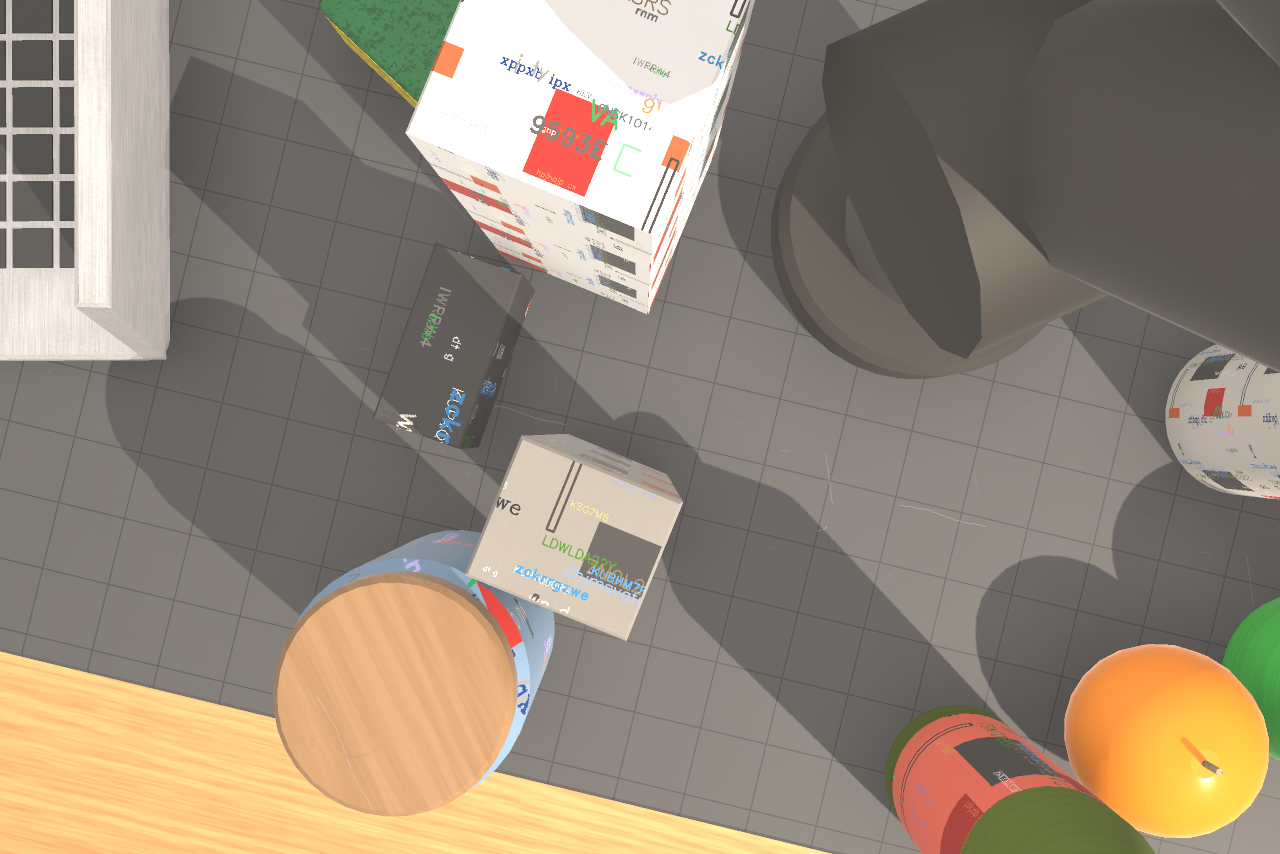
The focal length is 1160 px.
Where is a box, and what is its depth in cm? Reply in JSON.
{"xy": [577, 531], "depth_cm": 29.2}
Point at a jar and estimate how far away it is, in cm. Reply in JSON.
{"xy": [409, 679], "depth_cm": 34.9}
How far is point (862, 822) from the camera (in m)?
0.48
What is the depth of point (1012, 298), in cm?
28.0
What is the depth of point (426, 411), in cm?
42.8
